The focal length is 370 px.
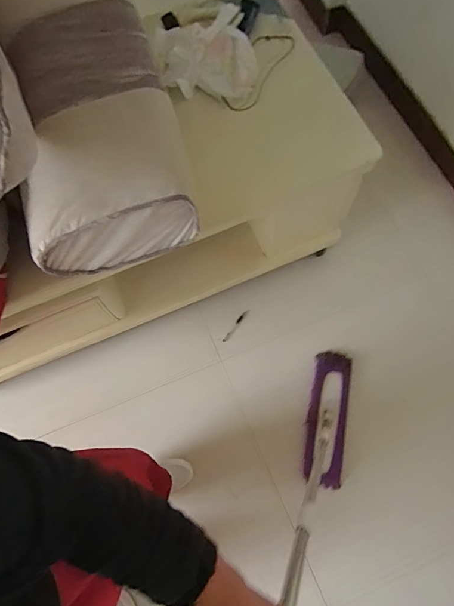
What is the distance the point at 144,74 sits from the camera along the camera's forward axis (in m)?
0.794

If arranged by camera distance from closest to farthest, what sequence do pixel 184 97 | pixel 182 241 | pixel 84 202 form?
1. pixel 84 202
2. pixel 182 241
3. pixel 184 97

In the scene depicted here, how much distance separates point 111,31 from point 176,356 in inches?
33.55

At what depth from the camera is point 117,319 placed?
1147 mm

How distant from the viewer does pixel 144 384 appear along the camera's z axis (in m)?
1.218

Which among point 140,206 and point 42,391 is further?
point 42,391

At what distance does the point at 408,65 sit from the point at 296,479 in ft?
7.181

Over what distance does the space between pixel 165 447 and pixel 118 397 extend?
22.9cm

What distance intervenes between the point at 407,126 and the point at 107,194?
145.1 cm

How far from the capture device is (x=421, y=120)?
62.30 inches

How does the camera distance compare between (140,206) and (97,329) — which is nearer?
(140,206)

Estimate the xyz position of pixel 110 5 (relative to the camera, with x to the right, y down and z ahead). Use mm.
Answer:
(-238, -600, 823)

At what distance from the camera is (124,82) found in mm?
791

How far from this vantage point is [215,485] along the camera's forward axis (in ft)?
3.737

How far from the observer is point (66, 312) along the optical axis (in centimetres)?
98.7

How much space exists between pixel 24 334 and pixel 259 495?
0.832 metres

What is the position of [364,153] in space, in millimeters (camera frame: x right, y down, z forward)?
(359, -381, 995)

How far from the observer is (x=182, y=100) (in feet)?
3.327

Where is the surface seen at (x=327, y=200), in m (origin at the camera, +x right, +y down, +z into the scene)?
(0.290, -0.290, 1.093)

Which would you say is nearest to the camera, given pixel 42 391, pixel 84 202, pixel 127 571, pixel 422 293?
pixel 127 571

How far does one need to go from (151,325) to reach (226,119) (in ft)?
2.139

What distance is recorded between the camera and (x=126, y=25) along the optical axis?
828mm
